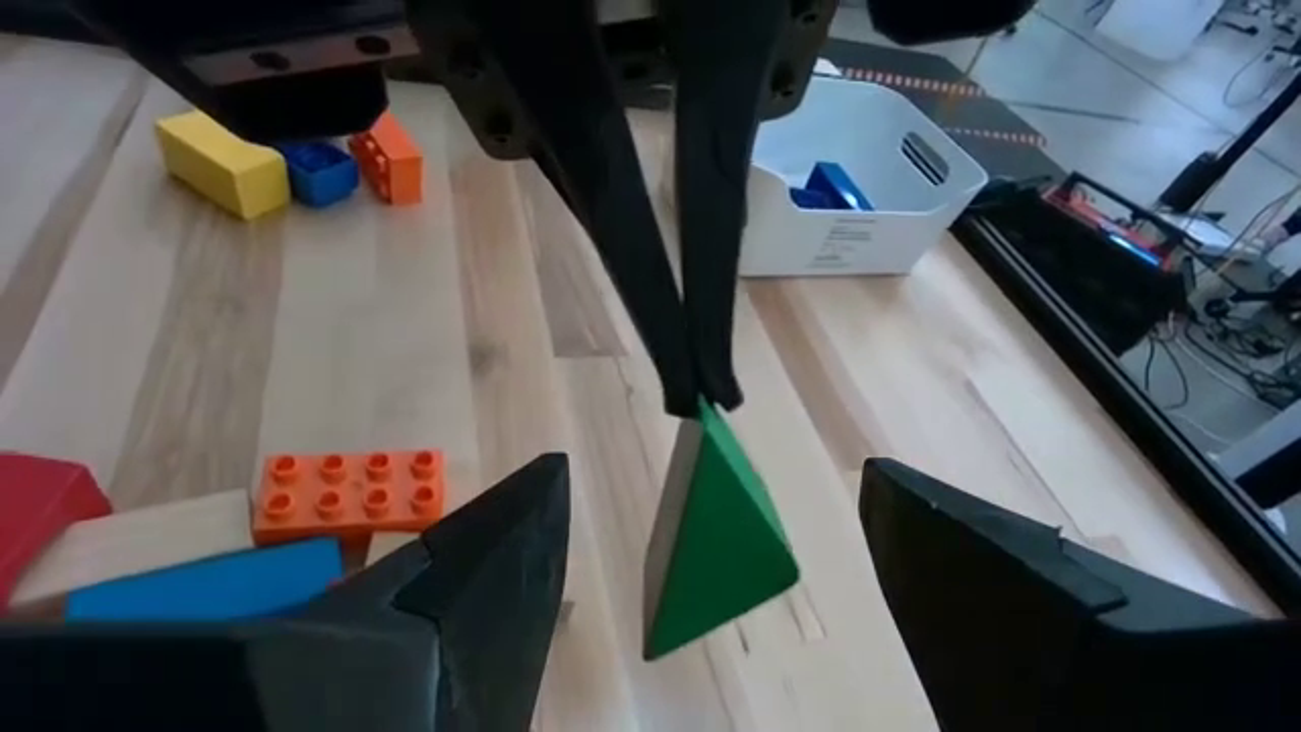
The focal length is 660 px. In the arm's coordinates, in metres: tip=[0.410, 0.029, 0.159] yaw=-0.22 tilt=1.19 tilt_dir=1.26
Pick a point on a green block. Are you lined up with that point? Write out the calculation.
Green block: at (716, 533)
Going straight down, the gripper lands at: (723, 482)
Offset right in the picture ≈ -0.002 m
Offset up in the picture ≈ -0.011 m
Picture right, in the arm's axes = (cos(yaw), sin(yaw)) = (cos(-0.22), sin(-0.22)) = (0.976, -0.218)
Picture up, in the arm's axes = (-sin(yaw), cos(yaw)) = (0.218, 0.976)
Move = offset right × picture right + offset up × picture up = -0.002 × (0.976, -0.218) + (-0.011) × (0.218, 0.976) = (-0.004, -0.010) m
Goal = tip + move = (0.410, 0.029) + (-0.004, -0.010) = (0.406, 0.019) m
Length of the move = √((-0.004)² + (-0.010)²) = 0.011 m
Lined up (within 0.02 m)? 0.011 < 0.02, so yes
